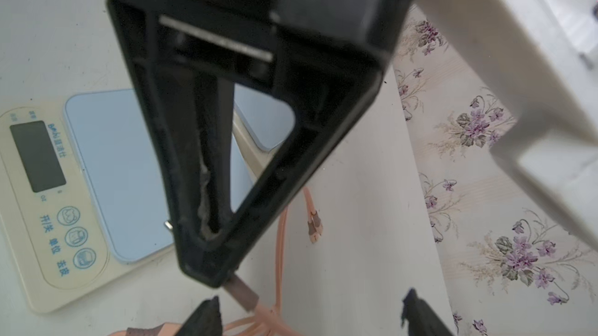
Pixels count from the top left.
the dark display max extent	4.6 cm.
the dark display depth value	21.4 cm.
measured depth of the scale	22.4 cm.
